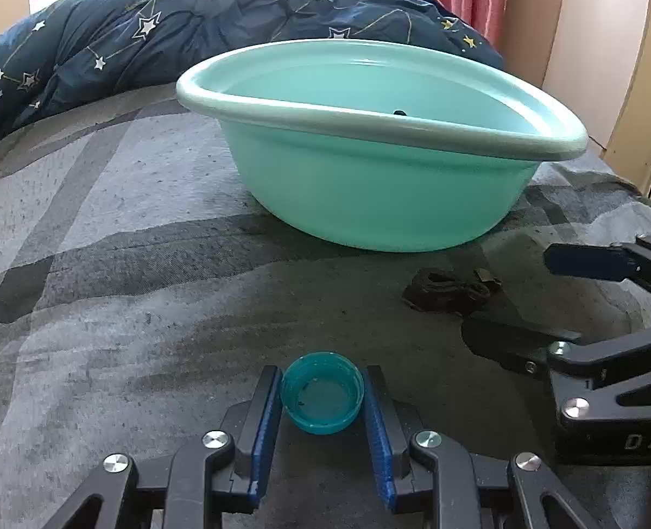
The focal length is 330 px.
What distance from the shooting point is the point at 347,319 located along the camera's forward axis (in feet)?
0.517

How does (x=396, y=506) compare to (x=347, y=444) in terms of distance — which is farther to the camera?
(x=347, y=444)

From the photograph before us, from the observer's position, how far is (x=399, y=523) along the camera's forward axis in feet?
0.293

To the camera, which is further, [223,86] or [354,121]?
[223,86]

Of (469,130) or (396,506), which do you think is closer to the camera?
(396,506)

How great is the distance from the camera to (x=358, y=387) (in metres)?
0.114

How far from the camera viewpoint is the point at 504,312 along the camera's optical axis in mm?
165

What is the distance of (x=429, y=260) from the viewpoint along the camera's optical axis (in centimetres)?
18.8

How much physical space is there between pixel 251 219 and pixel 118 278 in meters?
0.092

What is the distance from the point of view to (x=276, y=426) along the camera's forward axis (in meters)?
0.096

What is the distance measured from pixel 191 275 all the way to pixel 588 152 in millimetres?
516

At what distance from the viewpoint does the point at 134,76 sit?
451 mm

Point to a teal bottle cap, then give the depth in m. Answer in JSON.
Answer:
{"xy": [322, 393], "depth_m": 0.117}

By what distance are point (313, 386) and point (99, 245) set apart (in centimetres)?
17.4

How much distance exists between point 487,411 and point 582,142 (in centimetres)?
14.2

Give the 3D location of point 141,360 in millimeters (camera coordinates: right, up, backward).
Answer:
(-86, -43, -134)

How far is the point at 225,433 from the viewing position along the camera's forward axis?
77 millimetres

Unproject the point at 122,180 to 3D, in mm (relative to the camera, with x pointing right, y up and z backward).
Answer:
(-176, 77, -247)

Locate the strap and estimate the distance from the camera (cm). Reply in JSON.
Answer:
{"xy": [450, 290], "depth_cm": 15.3}

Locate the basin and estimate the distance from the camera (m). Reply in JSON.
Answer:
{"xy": [379, 197], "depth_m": 0.149}
